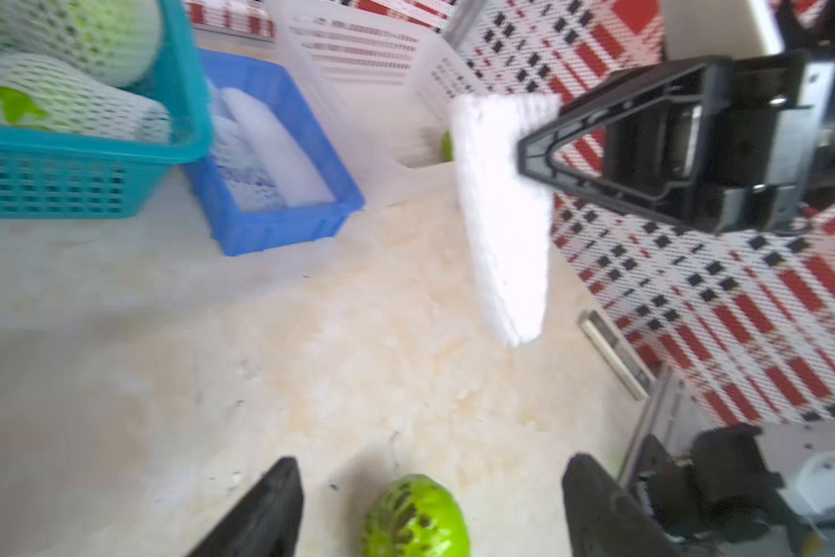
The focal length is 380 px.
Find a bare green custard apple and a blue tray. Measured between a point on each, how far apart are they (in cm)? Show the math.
Bare green custard apple: pixel (416, 545), depth ≈ 23.2 cm
Blue tray: pixel (246, 232), depth ≈ 32.2 cm
Offset in the image plane ≈ 23.6 cm
Depth offset = 32.2 − 23.2 = 9.0 cm
Straight-line distance = √(offset in the image plane² + depth offset²) = √(23.6² + 9.0²) = 25.3 cm
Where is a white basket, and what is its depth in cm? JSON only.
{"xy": [378, 73], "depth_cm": 61.8}
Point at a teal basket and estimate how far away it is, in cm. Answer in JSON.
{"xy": [24, 163], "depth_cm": 22.1}
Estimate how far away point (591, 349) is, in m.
0.591
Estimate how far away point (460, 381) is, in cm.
41.1
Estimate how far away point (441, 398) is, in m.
0.386
